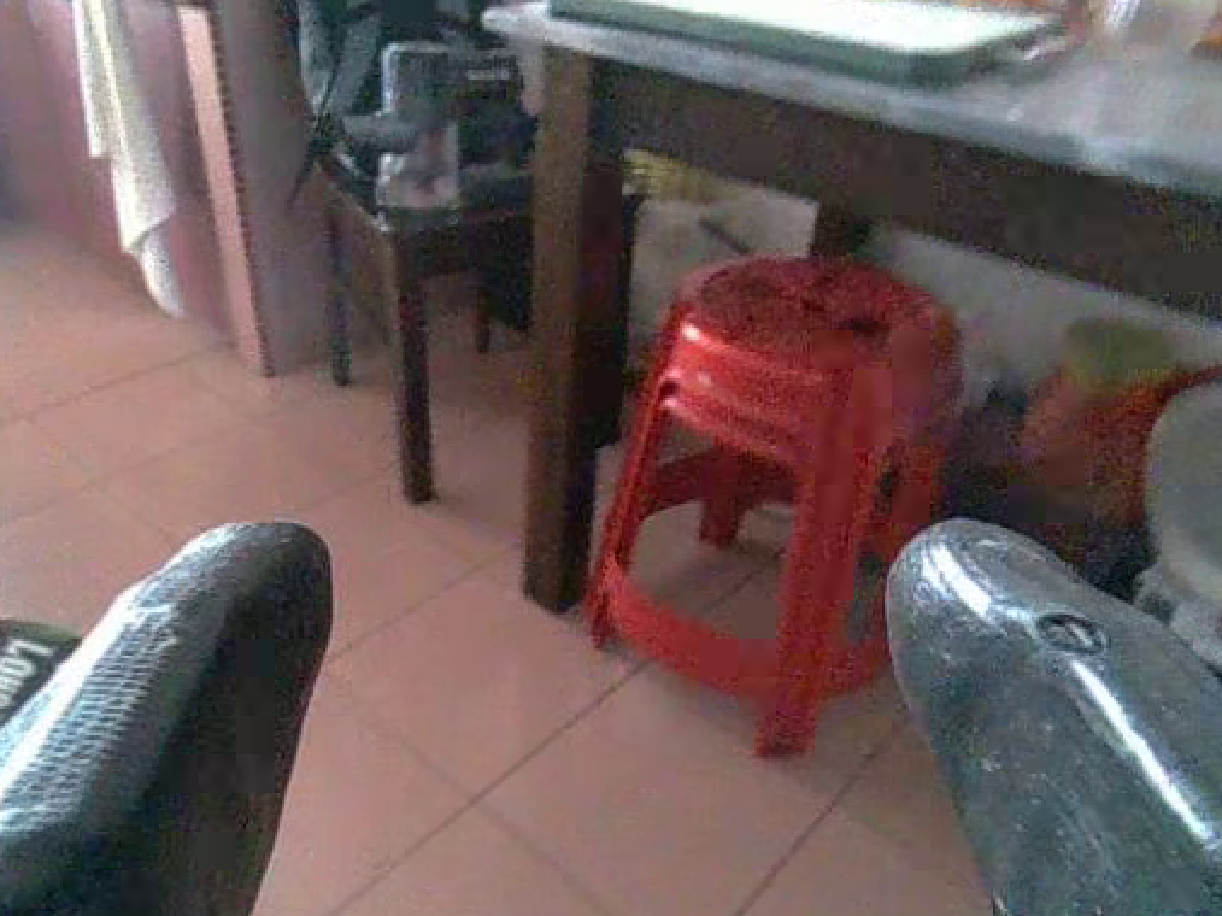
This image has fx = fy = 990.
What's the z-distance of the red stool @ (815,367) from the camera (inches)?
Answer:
Around 35.3 in.
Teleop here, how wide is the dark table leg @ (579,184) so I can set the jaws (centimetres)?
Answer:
Approximately 8.7 cm.
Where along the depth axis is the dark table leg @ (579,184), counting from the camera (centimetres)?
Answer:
I'd estimate 93.8 cm.
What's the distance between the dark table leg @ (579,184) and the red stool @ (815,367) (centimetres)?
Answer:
roughly 28.2 cm
